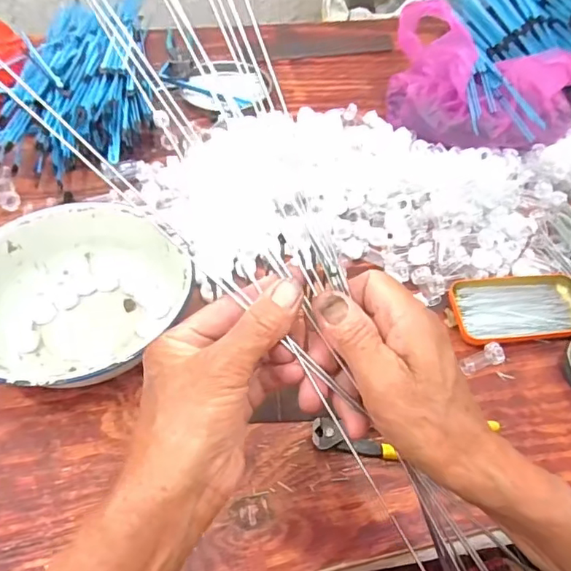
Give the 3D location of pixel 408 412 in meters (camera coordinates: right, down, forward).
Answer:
(0.061, 0.063, 0.249)

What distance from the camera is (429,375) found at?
0.253m

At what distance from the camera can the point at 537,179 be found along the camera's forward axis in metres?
0.662

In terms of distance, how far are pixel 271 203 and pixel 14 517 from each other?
1.292 ft

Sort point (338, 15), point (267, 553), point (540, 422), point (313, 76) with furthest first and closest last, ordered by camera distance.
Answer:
1. point (338, 15)
2. point (313, 76)
3. point (540, 422)
4. point (267, 553)

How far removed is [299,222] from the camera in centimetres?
60.7

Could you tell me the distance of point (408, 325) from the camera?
26.6cm

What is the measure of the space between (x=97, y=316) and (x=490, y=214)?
451mm

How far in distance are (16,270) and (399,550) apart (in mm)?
450

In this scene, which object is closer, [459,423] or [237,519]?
[459,423]

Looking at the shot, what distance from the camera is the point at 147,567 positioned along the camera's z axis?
243mm

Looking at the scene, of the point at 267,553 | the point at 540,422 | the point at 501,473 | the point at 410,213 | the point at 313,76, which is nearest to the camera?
the point at 501,473

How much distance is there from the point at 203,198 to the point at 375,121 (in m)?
0.295

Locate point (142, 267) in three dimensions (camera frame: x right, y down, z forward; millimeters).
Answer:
(-147, -17, 569)

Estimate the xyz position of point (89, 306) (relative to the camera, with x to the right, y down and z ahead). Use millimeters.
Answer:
(-198, 24, 558)

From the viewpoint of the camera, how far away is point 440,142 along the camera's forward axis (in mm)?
689

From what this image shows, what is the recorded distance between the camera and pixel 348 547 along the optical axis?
39.5cm

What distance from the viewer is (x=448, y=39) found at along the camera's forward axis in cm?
71.0

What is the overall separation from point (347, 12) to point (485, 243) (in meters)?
1.147

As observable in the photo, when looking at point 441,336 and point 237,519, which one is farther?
point 237,519

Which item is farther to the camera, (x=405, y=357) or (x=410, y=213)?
(x=410, y=213)

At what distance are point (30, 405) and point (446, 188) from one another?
0.503 m

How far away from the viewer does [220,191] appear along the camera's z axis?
2.071 ft
